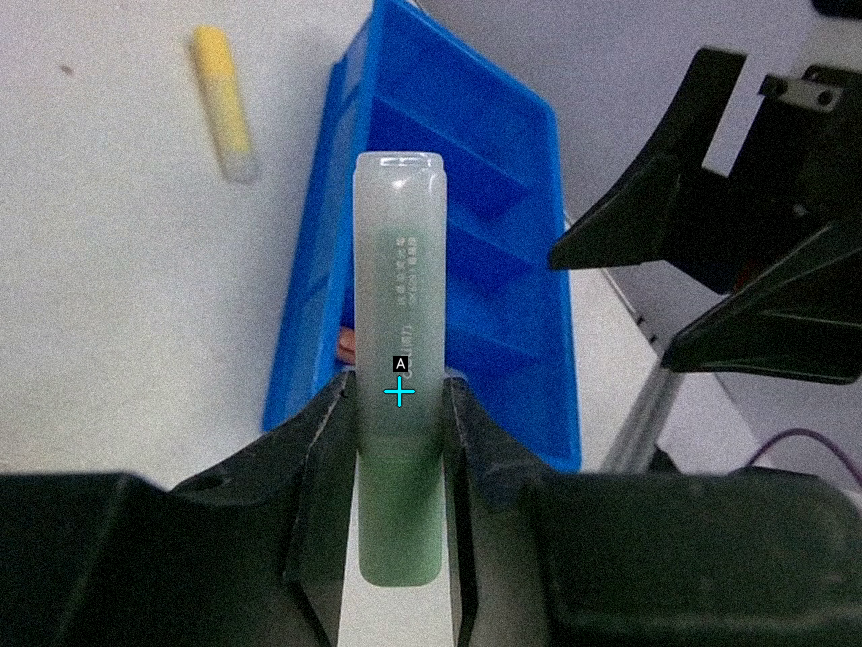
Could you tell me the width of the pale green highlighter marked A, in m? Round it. Approximately 0.02 m
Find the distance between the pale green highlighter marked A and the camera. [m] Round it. Approximately 0.13 m
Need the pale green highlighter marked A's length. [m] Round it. Approximately 0.11 m
